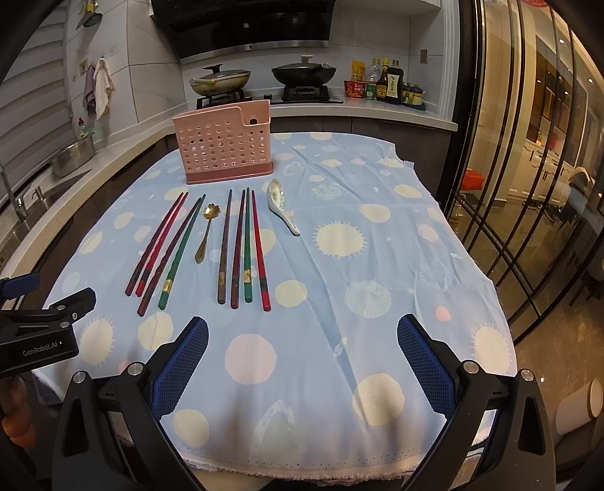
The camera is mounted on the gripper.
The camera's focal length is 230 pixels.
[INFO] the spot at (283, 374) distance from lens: 17.6cm
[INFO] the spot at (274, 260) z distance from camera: 27.3cm
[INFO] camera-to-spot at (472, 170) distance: 117.6cm
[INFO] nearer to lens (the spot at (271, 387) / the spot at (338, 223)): the spot at (271, 387)
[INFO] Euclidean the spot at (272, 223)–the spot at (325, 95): 95.0cm
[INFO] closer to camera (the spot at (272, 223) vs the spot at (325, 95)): the spot at (272, 223)
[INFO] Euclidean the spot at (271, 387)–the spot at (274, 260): 14.7cm
